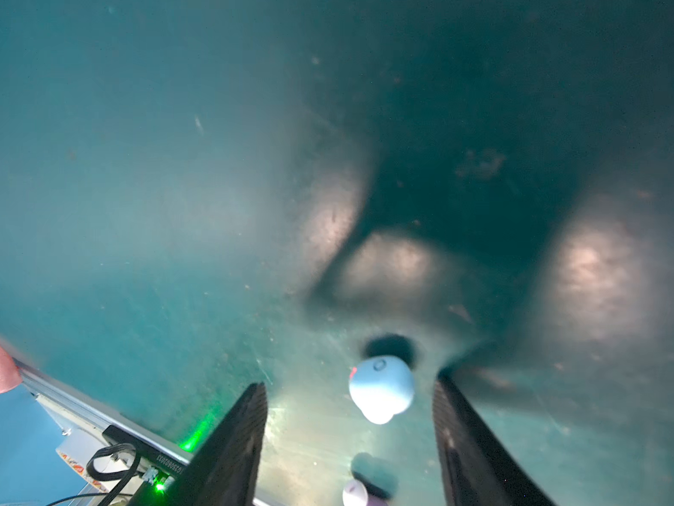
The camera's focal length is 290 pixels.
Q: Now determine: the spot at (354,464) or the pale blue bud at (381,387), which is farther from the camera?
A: the spot at (354,464)
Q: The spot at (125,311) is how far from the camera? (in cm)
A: about 16.7 centimeters
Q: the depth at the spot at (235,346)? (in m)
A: about 0.138 meters
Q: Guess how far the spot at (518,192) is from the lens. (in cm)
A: about 6.0 centimeters
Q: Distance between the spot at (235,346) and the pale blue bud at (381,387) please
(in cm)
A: about 7.9 centimeters
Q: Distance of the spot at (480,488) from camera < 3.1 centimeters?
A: no
